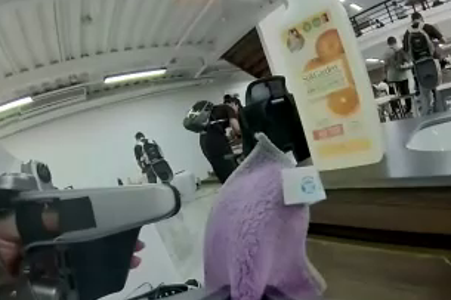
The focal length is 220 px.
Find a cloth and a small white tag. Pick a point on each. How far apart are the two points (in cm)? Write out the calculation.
Cloth: pixel (253, 241), depth ~ 10.3 cm
Small white tag: pixel (303, 186), depth ~ 11.1 cm
Difference in the image plane ~ 3.6 cm
Depth difference = 11.1 - 10.3 = 0.8 cm
Distance = sqrt(difference in the image plane**2 + depth difference**2) = sqrt(3.6**2 + 0.8**2) = 3.7 cm
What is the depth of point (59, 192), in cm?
11.9
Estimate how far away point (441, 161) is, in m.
0.191
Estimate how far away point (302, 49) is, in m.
0.260
